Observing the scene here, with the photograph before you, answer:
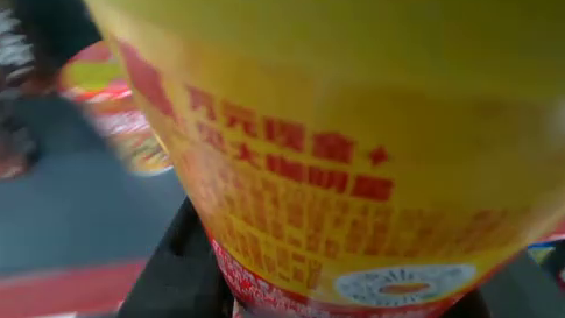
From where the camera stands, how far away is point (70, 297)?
31.4cm

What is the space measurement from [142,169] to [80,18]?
0.222 m

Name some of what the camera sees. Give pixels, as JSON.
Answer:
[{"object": "yellow can", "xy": [389, 122]}]

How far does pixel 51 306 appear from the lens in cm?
31.5

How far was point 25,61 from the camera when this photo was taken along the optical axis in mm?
431

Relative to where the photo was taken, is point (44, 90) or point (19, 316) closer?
point (19, 316)

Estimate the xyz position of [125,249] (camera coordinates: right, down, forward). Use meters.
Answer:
(-0.129, 0.075, 0.318)

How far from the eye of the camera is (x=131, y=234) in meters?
0.327

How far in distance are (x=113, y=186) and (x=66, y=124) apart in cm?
12.3

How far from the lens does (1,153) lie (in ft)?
1.174

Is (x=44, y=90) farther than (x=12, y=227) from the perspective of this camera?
Yes

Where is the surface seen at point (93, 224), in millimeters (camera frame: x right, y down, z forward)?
(-165, 57, 337)

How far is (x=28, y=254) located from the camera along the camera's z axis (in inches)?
12.64

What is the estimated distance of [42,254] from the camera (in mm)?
320

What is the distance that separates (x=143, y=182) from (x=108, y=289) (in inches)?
3.93

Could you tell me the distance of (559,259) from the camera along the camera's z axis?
2.118 feet

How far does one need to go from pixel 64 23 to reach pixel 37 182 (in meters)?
0.200
